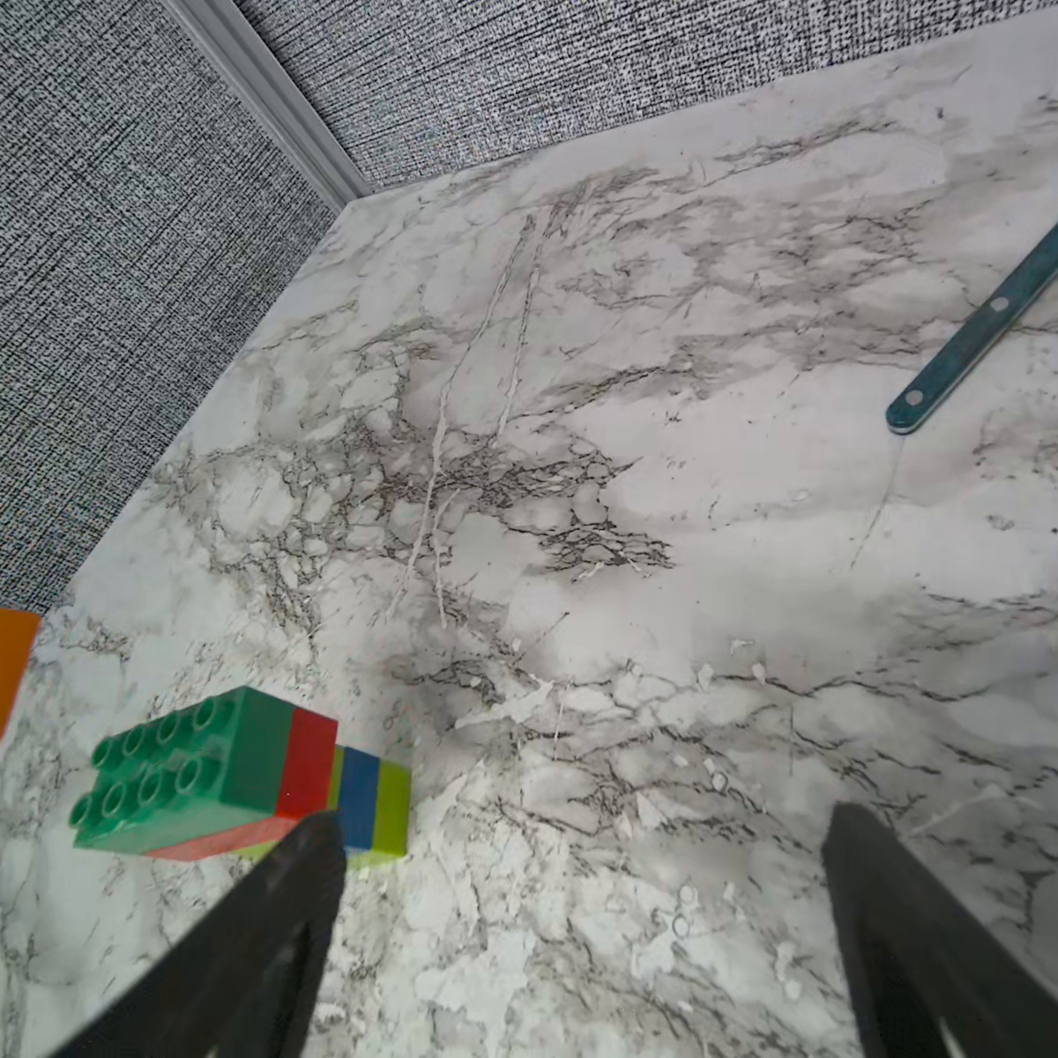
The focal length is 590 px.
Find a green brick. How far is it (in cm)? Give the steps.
Location: (191, 773)
Edge pixels: (76, 803), (287, 743)
Apparent size = sqrt((287 - 76)^2 + (803 - 743)^2) = 219 px
True size: about 6.7 cm
Depth = focal length * true size / apparent size = 590 * 6.7 / 219 = 18.1 cm
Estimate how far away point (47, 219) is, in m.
0.534
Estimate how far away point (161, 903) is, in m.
0.285
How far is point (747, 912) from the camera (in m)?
0.173
